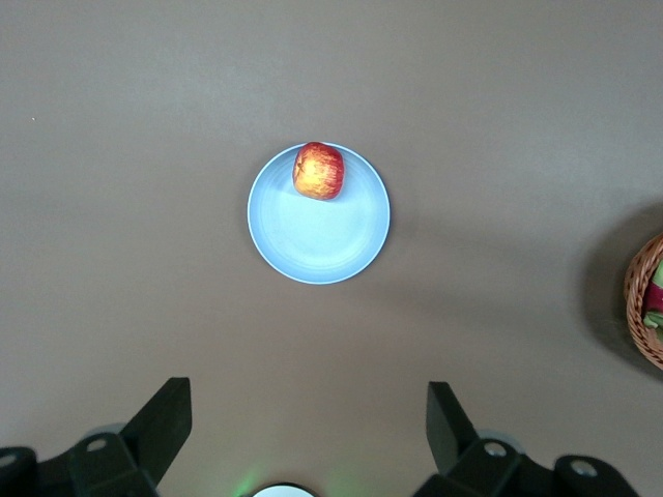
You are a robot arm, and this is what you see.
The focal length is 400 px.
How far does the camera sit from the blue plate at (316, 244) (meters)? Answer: 0.595 m.
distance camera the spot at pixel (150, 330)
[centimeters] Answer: 64.1 cm.
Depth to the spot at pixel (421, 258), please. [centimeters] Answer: 60.0 cm.
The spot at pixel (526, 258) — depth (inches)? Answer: 23.4 in.
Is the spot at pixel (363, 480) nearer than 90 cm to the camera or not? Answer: Yes.
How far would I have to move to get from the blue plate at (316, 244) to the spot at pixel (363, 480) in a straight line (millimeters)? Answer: 421 mm.
